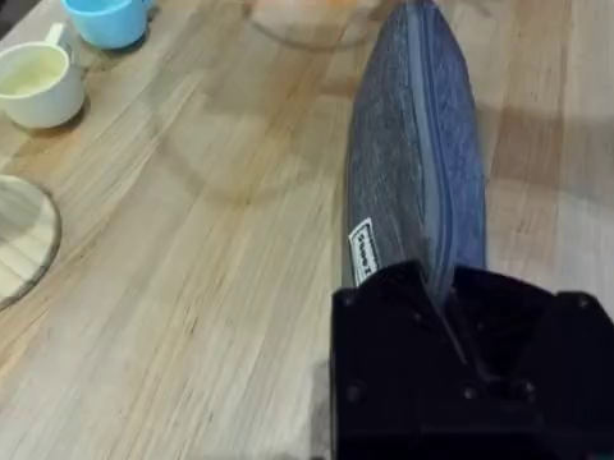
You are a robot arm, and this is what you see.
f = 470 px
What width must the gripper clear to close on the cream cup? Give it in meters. 0.055
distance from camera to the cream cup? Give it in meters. 0.333
